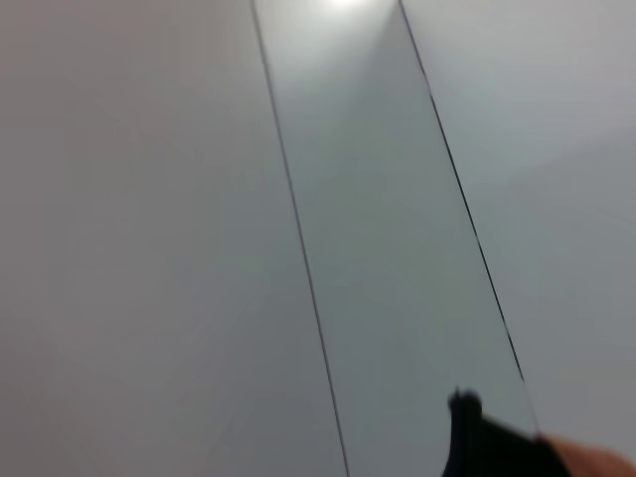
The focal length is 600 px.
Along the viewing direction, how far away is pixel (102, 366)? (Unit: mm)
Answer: Pixel (102, 366) sits 450mm from the camera.
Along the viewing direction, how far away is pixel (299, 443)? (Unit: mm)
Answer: Pixel (299, 443) sits 542mm from the camera.
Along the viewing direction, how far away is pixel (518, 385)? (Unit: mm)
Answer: Pixel (518, 385) sits 823mm from the camera.
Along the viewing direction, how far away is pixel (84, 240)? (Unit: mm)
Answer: Pixel (84, 240) sits 478mm from the camera.
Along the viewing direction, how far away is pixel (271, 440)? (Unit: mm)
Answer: Pixel (271, 440) sits 523mm from the camera.
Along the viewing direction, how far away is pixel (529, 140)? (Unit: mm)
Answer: Pixel (529, 140) sits 898mm from the camera.
